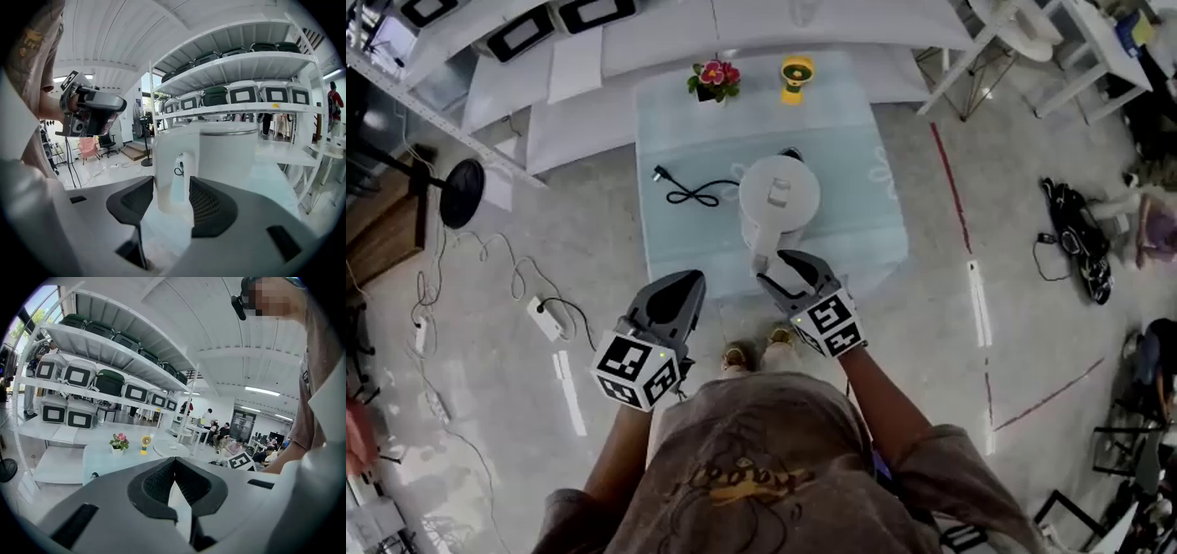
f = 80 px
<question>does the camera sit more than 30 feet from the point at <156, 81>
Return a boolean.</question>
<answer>False</answer>
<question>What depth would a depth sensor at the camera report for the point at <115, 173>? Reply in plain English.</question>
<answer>I'd say 5.1 feet.</answer>
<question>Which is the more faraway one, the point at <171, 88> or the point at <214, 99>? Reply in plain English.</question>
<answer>The point at <171, 88>.</answer>
